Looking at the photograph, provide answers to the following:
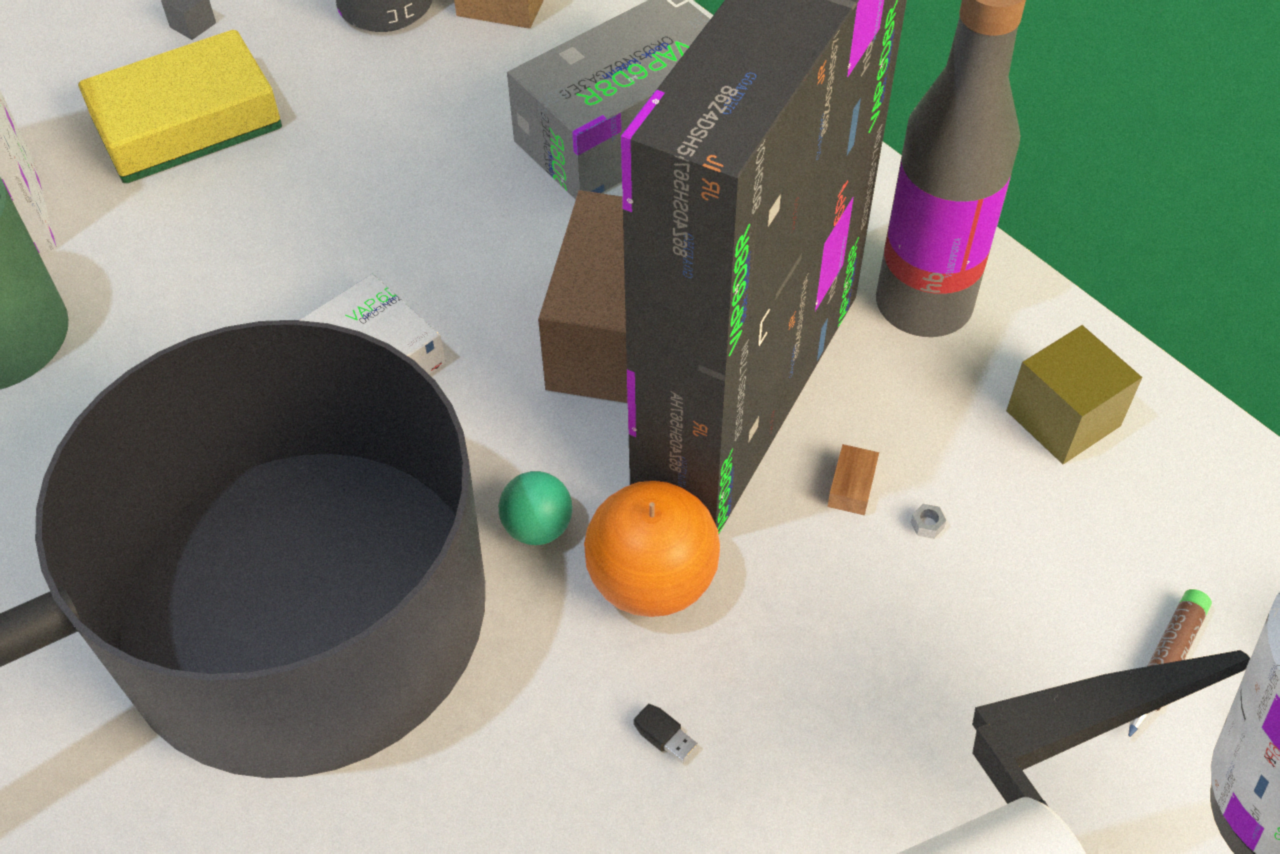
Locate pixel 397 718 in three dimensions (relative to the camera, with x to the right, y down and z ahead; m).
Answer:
(-0.118, 0.142, 0.713)

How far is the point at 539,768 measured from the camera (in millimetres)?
722

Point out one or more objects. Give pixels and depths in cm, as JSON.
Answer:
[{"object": "block", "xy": [853, 479], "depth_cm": 80.3}, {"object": "ball", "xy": [535, 508], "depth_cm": 76.7}]

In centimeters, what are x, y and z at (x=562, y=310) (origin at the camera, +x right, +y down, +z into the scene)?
(-4.3, -6.4, 80.7)

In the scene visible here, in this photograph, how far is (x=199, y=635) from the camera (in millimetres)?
762

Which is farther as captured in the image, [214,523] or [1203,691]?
[214,523]

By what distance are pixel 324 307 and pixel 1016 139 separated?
1.319 ft

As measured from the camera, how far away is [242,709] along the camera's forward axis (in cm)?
65.1

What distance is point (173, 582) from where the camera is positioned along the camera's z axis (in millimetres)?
780

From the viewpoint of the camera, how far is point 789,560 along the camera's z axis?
79.0 cm

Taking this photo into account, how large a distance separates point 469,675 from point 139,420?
212mm

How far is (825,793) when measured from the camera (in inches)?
28.08

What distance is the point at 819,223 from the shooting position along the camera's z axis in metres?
0.731

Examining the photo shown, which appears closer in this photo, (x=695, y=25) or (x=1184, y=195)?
(x=695, y=25)

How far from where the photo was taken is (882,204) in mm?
943

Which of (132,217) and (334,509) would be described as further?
(132,217)

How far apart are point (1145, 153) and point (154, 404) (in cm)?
83.4

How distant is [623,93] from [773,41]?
308 millimetres
